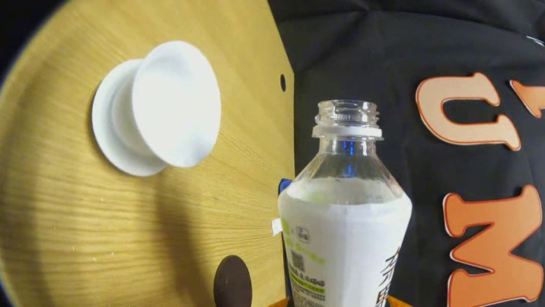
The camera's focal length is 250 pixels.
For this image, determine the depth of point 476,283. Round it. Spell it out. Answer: thirty-one centimetres
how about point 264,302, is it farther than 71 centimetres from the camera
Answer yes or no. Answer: no
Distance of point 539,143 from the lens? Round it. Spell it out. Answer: thirty-eight centimetres
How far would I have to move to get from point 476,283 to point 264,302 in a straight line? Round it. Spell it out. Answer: forty-six centimetres
